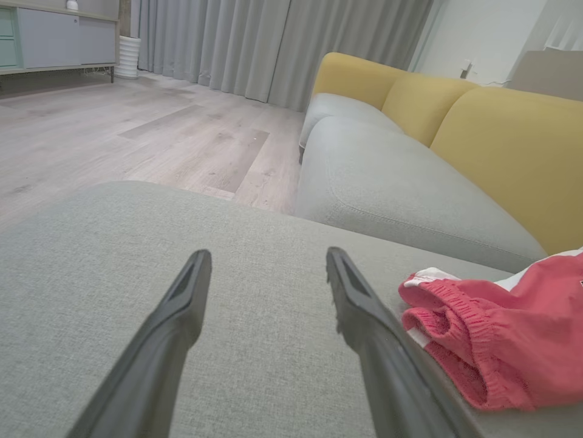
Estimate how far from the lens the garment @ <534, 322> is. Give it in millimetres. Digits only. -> 247
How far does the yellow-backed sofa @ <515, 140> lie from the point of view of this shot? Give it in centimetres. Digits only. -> 101.8
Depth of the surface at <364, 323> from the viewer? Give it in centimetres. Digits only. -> 7.5
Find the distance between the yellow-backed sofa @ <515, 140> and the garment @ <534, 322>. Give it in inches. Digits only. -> 39.3
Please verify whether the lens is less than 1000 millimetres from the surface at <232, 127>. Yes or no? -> No
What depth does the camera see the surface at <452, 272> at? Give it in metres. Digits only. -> 0.414
